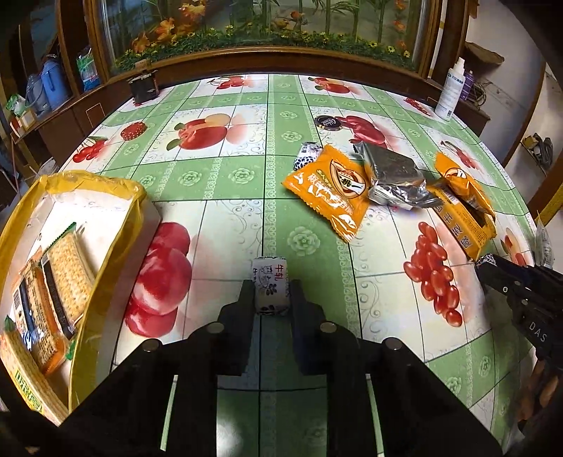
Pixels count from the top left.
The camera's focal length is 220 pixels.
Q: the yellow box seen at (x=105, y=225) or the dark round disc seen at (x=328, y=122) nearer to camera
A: Looking at the yellow box seen at (x=105, y=225) and the dark round disc seen at (x=328, y=122), the camera sits closer to the yellow box.
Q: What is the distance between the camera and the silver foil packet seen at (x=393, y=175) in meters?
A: The silver foil packet seen at (x=393, y=175) sits 0.154 m from the camera.
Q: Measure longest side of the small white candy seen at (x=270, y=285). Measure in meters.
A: The actual length of the small white candy seen at (x=270, y=285) is close to 0.034 m.
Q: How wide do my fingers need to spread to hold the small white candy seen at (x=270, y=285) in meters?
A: The small white candy seen at (x=270, y=285) is roughly 0.018 m across.
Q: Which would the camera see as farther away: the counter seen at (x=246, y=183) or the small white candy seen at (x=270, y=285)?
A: Of the counter seen at (x=246, y=183) and the small white candy seen at (x=270, y=285), the one farther from the camera is the counter.
